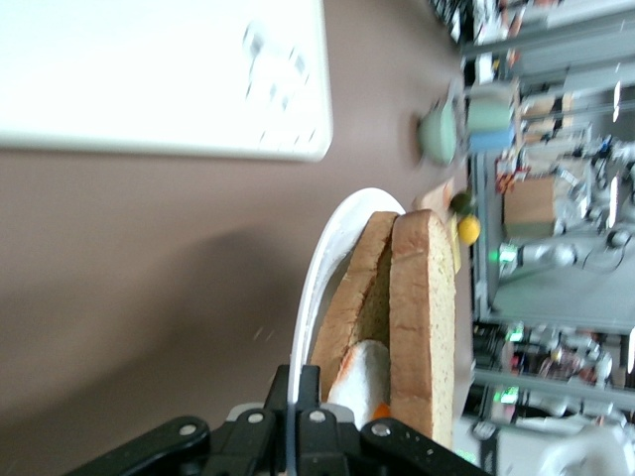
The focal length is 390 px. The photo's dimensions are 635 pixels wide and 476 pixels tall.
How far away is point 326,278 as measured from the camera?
0.651ft

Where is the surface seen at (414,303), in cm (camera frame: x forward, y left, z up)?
(19.6, -4.8, -3.1)

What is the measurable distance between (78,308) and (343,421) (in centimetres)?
15.9

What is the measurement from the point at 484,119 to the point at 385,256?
3.167 feet

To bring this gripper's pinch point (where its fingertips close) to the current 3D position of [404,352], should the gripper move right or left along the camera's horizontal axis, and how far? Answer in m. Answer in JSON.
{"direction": "right", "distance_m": 0.052}

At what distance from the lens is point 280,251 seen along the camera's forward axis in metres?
0.365

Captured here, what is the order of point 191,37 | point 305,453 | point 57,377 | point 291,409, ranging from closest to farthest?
point 305,453 → point 291,409 → point 57,377 → point 191,37

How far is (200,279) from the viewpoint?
27.8 cm

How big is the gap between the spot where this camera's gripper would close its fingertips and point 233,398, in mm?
166

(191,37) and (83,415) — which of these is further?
(191,37)

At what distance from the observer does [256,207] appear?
334 millimetres

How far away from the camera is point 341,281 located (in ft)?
0.675

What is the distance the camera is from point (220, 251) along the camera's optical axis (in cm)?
29.5

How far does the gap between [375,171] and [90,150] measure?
0.435 metres

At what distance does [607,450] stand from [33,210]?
38.64 inches

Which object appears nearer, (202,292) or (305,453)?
(305,453)

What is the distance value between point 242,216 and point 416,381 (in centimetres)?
19.4

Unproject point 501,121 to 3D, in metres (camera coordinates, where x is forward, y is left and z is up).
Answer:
(1.013, -0.480, 0.321)

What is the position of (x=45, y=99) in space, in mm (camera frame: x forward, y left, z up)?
(188, 136, 70)

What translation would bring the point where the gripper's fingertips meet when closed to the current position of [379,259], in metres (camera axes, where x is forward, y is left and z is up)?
(0.047, -0.043, 0.053)

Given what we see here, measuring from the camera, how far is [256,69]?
0.331 meters

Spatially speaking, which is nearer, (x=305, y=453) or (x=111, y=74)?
(x=305, y=453)

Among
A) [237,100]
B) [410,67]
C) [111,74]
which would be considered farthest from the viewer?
[410,67]

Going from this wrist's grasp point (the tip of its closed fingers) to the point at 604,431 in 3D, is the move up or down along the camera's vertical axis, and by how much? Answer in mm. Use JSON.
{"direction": "down", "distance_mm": 318}

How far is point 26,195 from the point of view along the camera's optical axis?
7.17 inches

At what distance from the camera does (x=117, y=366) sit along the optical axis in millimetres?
221

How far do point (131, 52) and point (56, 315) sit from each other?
157 mm
